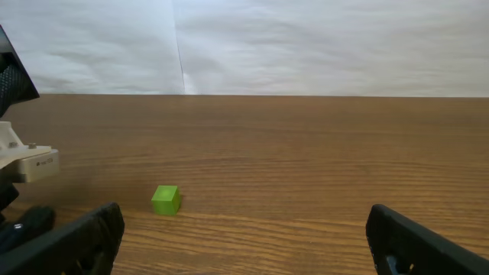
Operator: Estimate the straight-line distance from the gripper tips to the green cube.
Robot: 0.236 meters
